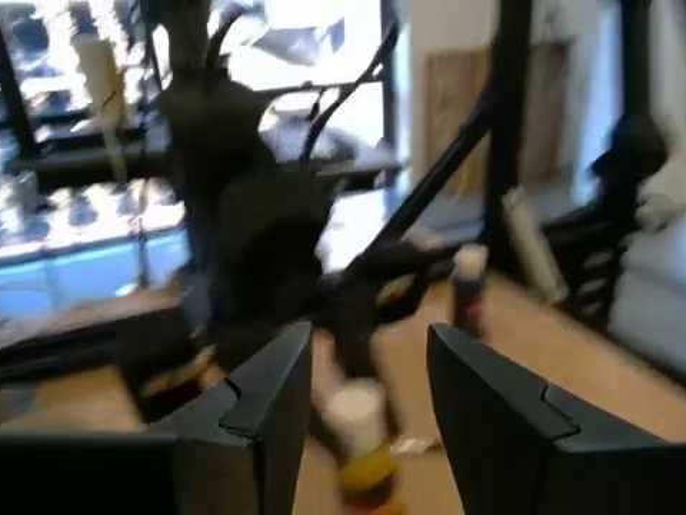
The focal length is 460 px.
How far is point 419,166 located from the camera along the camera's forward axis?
11.528 feet

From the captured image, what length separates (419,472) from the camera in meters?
0.362

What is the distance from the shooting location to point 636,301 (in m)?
2.134

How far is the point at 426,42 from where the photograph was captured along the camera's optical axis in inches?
124.08

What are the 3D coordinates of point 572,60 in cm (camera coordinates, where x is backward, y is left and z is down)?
(-324.3, -157.9, -135.6)

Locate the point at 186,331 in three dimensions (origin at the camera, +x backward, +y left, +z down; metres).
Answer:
(-0.228, 0.079, 0.037)

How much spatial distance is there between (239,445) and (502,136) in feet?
1.963

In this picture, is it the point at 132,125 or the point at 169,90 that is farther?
the point at 132,125

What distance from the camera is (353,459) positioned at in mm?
220

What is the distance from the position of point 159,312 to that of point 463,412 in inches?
21.80

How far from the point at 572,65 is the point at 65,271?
362.6 centimetres

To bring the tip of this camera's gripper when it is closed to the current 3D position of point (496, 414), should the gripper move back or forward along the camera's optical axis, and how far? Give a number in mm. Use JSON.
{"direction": "back", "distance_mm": 38}

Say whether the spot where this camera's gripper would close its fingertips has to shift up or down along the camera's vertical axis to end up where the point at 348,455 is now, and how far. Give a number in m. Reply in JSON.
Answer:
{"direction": "down", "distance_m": 0.074}

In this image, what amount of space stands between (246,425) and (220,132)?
0.760 feet

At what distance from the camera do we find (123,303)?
23.80 inches

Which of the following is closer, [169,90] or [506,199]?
[169,90]

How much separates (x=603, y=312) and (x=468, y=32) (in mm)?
2938

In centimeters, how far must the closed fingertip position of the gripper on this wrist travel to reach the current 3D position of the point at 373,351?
14.5

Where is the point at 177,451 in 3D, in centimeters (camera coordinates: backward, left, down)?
(-3.4, 1.3, 1.5)

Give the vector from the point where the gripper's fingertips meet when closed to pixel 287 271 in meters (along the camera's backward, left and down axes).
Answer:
(-0.153, 0.038, -0.012)

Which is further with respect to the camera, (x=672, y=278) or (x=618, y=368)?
(x=672, y=278)

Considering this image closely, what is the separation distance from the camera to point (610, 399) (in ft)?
1.397

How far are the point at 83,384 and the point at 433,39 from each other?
3.243 m

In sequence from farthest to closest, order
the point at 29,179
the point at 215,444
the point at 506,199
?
the point at 29,179 > the point at 506,199 > the point at 215,444

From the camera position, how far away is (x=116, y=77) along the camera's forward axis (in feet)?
3.635

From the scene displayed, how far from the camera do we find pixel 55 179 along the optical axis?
85.0 cm

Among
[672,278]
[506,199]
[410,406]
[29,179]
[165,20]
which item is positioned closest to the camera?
[165,20]
